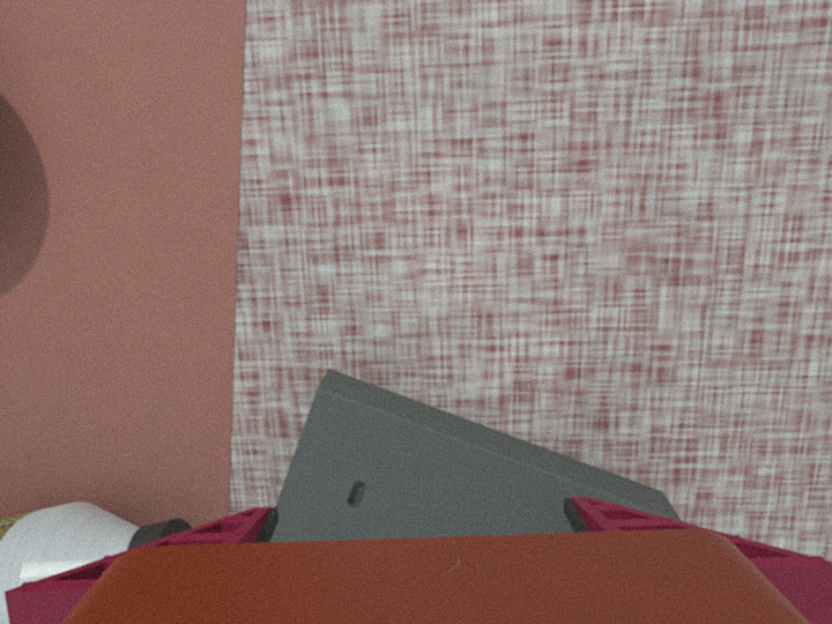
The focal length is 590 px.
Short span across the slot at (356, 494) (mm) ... 5 millimeters
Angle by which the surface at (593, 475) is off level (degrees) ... 90 deg
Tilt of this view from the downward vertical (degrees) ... 15 deg
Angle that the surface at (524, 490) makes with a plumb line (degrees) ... 90 deg
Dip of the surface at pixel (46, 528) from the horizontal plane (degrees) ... 79 deg
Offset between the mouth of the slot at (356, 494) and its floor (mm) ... 3 millimeters
